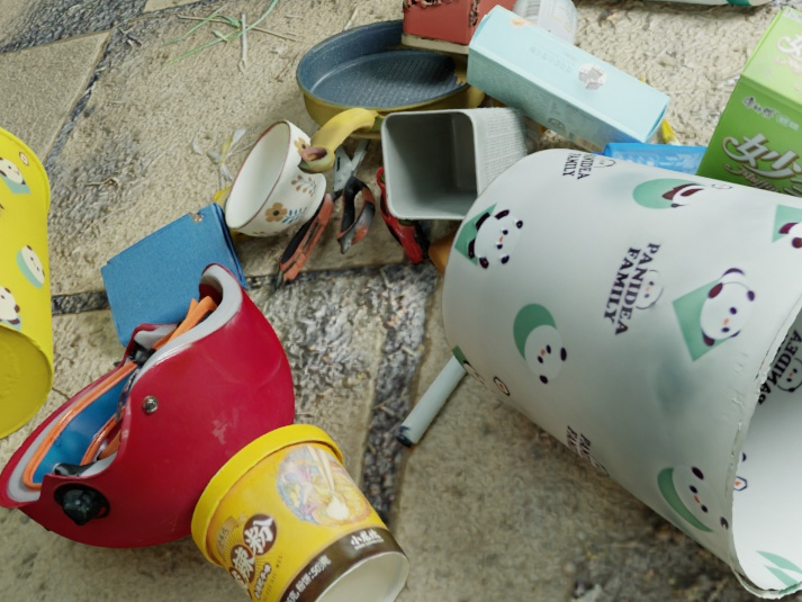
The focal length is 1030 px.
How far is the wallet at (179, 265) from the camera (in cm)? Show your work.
Edge pixels: (109, 306), (233, 242)
True span ≈ 13.3 cm
Apparent span = sqrt((233 - 109)^2 + (306 - 242)^2) = 140 px
Distance = focal length * true span / apparent span = 1030 * 13.3 / 140 = 97.8 cm
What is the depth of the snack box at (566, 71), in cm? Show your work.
Edge pixels: (471, 36), (657, 136)
True span ≈ 18.3 cm
Apparent span = sqrt((657 - 471)^2 + (136 - 36)^2) = 211 px
Distance = focal length * true span / apparent span = 1030 * 18.3 / 211 = 89.3 cm
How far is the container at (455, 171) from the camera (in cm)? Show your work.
Edge pixels: (382, 149), (530, 149)
True span ≈ 12.8 cm
Apparent span = 530 - 382 = 148 px
Distance = focal length * true span / apparent span = 1030 * 12.8 / 148 = 89.1 cm
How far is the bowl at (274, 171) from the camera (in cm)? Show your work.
Edge pixels: (302, 130), (237, 233)
True span ≈ 11.5 cm
Apparent span = sqrt((302 - 237)^2 + (233 - 130)^2) = 122 px
Distance = focal length * true span / apparent span = 1030 * 11.5 / 122 = 97.1 cm
